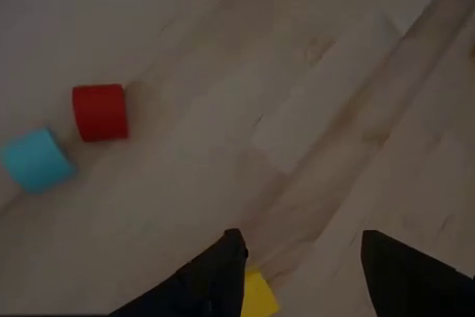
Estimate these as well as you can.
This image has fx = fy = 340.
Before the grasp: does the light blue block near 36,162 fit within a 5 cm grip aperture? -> Yes.
